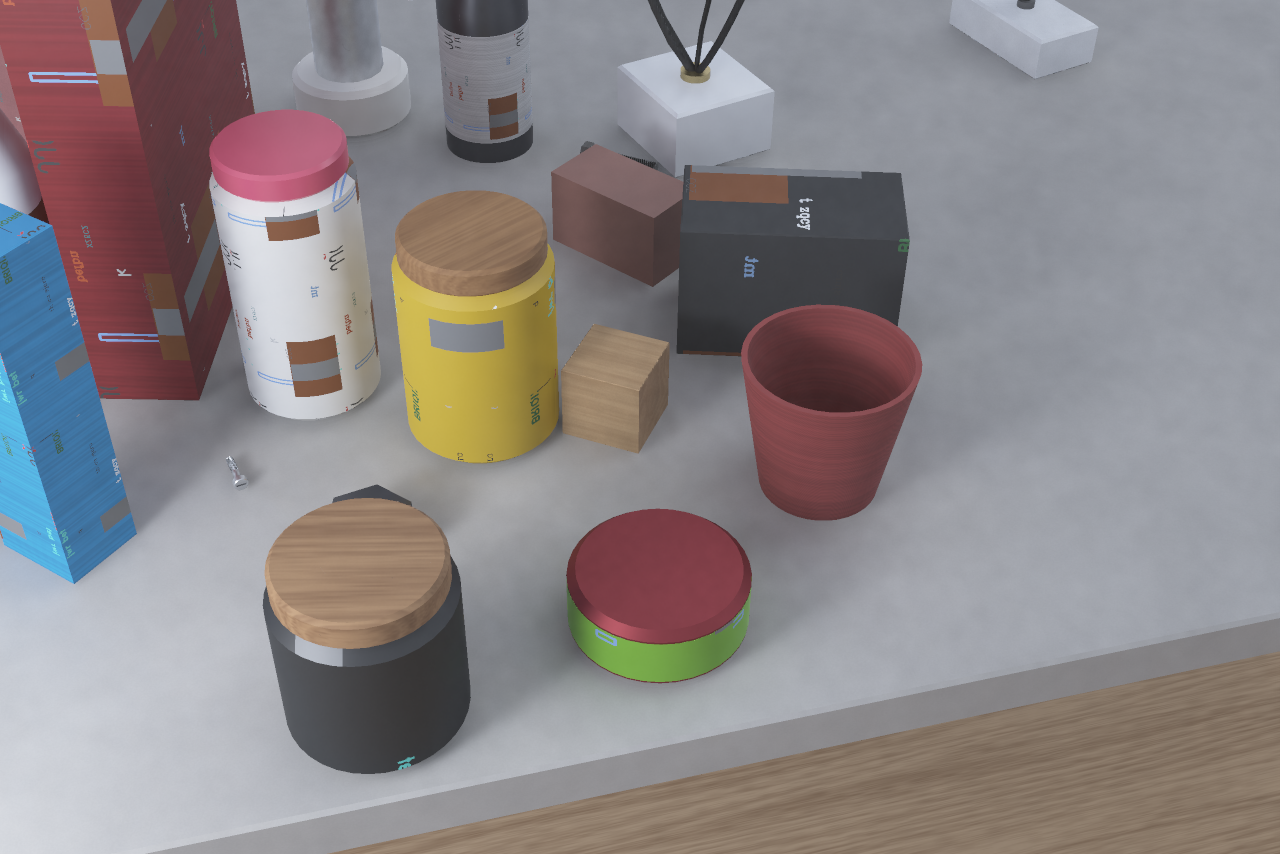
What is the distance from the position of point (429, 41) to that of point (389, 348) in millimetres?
369

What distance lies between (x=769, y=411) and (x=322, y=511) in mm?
219

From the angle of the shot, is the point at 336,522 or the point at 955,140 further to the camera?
the point at 955,140

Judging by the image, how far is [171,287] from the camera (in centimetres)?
82.2

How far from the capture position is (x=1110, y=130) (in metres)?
1.099

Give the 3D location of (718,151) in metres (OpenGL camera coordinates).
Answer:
(0.051, 0.181, -1.051)

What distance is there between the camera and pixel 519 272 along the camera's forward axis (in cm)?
76.4

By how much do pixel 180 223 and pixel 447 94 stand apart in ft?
0.864

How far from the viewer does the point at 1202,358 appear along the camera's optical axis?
908mm

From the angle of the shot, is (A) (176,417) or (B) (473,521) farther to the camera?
(A) (176,417)

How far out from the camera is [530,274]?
77.2 centimetres

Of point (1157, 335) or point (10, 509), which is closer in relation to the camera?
point (10, 509)

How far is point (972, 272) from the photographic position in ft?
3.183

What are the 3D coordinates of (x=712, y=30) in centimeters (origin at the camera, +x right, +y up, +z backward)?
(5.5, 29.8, -120.5)

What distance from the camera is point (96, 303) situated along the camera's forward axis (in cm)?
82.9

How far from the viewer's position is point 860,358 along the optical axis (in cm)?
81.6

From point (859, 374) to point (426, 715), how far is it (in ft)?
0.959
